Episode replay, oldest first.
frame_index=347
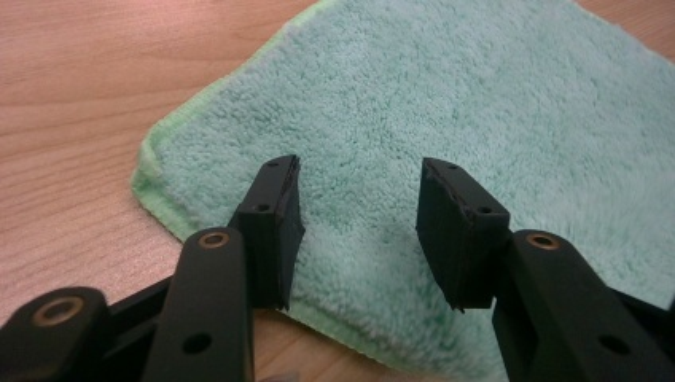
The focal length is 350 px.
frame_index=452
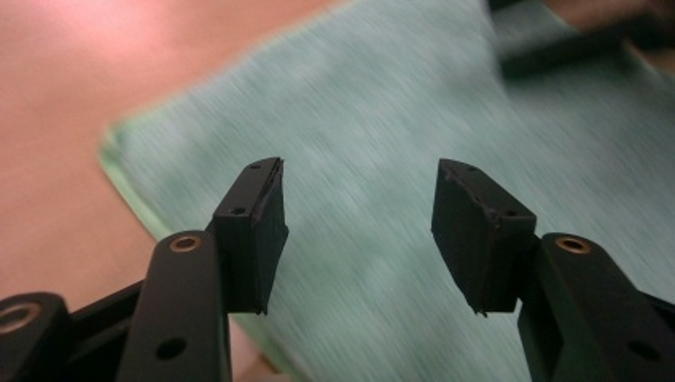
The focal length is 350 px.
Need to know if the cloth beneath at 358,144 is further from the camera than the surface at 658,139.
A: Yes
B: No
B: No
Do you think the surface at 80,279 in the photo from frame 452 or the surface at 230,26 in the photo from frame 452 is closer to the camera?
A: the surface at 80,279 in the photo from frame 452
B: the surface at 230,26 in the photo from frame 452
A: the surface at 80,279 in the photo from frame 452
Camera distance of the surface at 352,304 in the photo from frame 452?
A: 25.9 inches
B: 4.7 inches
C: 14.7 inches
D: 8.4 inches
B: 4.7 inches
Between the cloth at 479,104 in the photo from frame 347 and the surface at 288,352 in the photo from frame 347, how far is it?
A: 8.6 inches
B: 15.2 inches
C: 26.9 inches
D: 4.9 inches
D: 4.9 inches
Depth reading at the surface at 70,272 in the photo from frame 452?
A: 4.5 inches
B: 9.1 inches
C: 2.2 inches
A: 4.5 inches
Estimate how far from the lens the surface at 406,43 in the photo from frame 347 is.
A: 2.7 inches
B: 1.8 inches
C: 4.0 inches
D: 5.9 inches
D: 5.9 inches
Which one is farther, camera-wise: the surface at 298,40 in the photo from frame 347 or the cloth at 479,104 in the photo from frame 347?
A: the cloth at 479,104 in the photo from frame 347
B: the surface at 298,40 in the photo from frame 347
A: the cloth at 479,104 in the photo from frame 347
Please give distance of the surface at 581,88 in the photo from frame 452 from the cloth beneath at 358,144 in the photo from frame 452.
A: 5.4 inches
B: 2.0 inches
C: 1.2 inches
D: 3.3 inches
A: 5.4 inches
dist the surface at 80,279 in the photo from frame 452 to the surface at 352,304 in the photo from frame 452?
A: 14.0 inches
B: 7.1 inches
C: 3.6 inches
C: 3.6 inches
